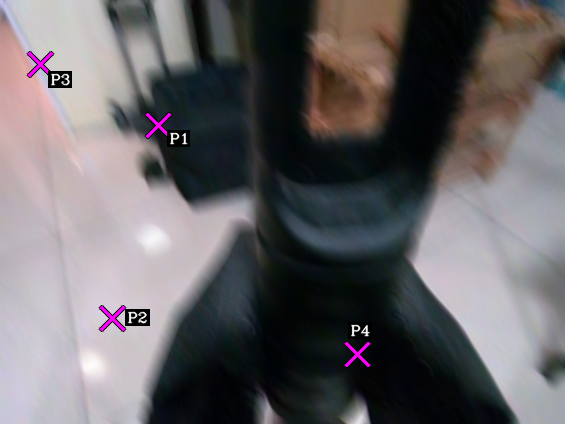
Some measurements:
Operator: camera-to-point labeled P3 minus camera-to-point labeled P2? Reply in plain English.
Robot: How much farther the point labeled P3 is than the point labeled P2 from the camera: 0.372 meters.
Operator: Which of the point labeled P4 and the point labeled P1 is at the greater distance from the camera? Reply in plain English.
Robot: Of the pair the point labeled P4 and the point labeled P1, the one farther out is the point labeled P1.
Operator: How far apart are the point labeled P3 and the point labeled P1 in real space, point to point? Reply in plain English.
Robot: The direct distance between the point labeled P3 and the point labeled P1 works out to 0.559 meters.
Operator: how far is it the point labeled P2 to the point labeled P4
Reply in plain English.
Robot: The segment joining the point labeled P2 and the point labeled P4 has a length of 0.884 meters.
